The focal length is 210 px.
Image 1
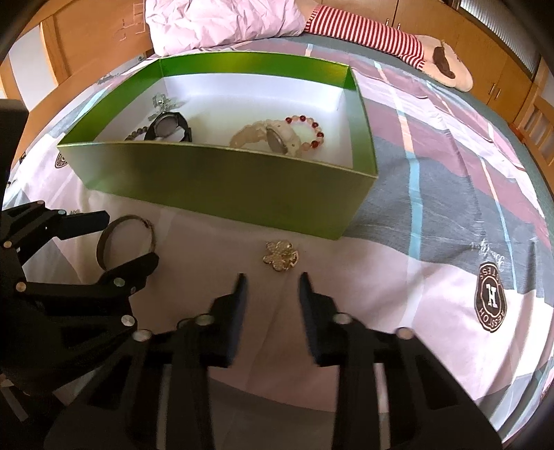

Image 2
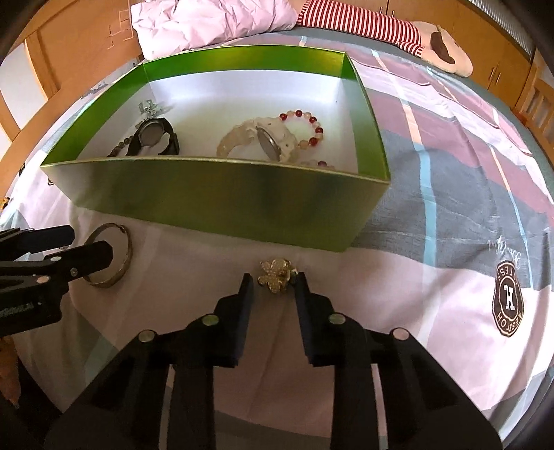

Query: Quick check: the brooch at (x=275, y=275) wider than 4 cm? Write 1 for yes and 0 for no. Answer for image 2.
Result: 0
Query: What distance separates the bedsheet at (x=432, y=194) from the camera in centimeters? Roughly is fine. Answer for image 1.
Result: Depth: 19 cm.
